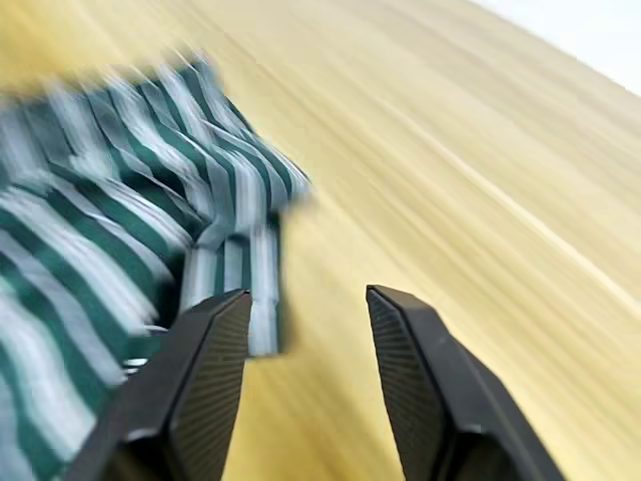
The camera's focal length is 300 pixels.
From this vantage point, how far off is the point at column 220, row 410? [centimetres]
7.2 centimetres
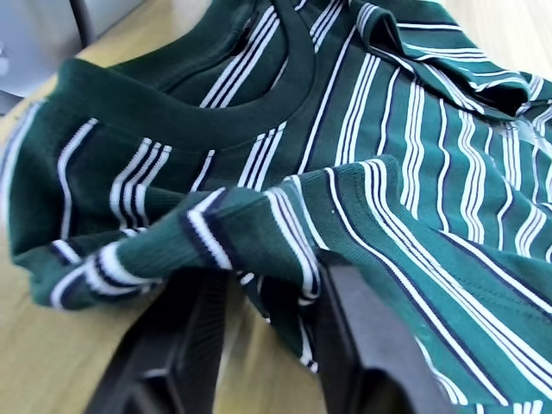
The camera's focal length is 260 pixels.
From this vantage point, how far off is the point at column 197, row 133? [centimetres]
10.3 centimetres
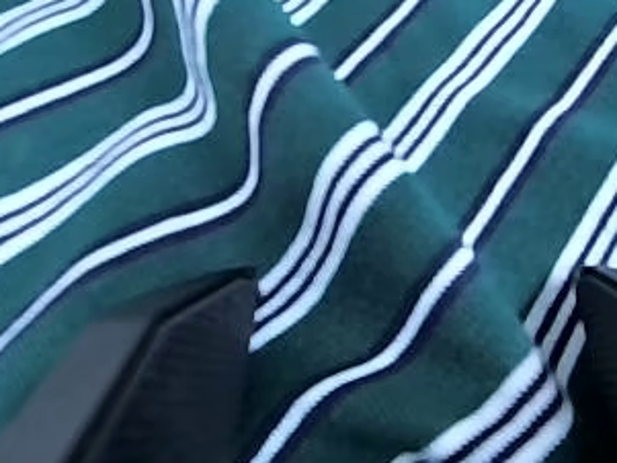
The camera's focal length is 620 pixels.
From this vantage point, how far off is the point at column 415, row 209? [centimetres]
9.4 centimetres
